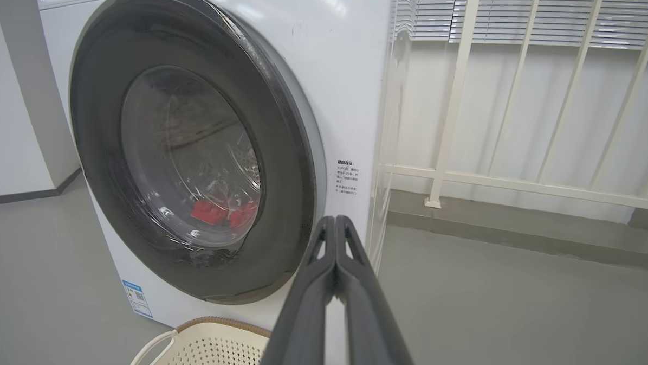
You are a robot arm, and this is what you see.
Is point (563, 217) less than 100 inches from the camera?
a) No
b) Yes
b
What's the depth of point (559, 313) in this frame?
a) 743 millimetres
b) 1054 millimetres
a
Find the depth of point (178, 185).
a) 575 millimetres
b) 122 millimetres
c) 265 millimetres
a
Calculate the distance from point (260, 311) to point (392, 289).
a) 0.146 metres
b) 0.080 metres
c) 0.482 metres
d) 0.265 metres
c
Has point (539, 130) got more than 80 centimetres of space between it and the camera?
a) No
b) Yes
b
